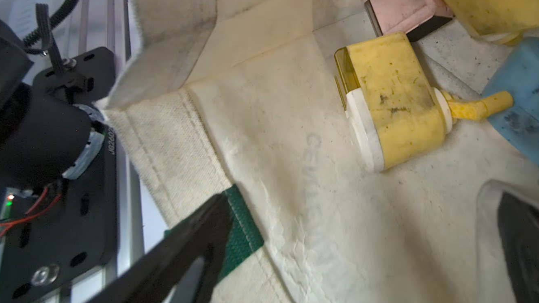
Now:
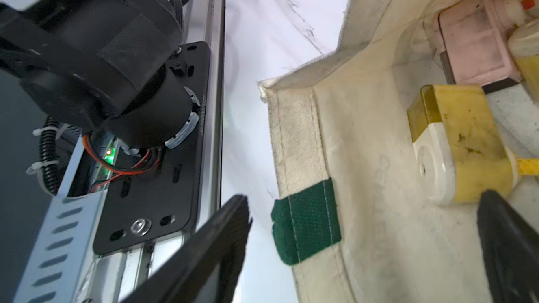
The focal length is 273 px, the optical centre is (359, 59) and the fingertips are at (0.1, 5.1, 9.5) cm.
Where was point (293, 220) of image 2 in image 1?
[193, 243]
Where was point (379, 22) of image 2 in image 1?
out of view
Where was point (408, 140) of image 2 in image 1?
[341, 109]
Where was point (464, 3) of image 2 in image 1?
out of view
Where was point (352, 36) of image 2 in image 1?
[168, 18]
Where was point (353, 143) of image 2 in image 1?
[265, 133]
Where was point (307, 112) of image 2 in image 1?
[183, 120]
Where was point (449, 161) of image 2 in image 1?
[371, 130]
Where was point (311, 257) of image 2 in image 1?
[229, 275]
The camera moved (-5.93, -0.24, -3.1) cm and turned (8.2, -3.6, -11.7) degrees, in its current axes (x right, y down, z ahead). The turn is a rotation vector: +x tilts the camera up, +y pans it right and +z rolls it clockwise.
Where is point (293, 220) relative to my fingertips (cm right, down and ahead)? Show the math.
Match in image 1: (193, 243)
Lens distortion: small
Without the rotation = (193, 243) rotated by (-8.2, 3.6, 11.7) degrees = (161, 256)
Disparity in x = 161 - 293 = -132 px
Pixels from centre = 161 - 359 = -198 px
Depth = (focal length · move right - pixels from centre · move ahead) / disparity = (273 · (-5.93) - (-198) · (-3.1)) / (-132) = (-1618.89 - 613.8) / (-132) = -2232.69 / (-132) = 16.9 cm
Right of the camera ≈ -4.1 cm
Down from the camera ≈ 9.3 cm
Offset = (right, down, depth) - fingertips = (-4.1, 9.3, 16.9) - (0.1, 5.1, 9.5) = (-4.2, 4.2, 7.4) cm
Between the fingers? no
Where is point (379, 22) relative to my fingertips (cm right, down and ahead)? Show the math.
Match in image 1: out of view, so can't triangulate
Estimated depth ≈ 15.6 cm
Right of the camera = (x - centre x) · depth / focal length = (379 - 359) · 15.6 / 273 = 1.1 cm
Down from the camera = (y - centre y) · depth / focal length = (22 - 59) · 15.6 / 273 = -2.1 cm
Offset = (right, down, depth) - fingertips = (1.1, -2.1, 15.6) - (0.1, 5.1, 9.5) = (1.0, -7.2, 6.1) cm
Between the fingers? no
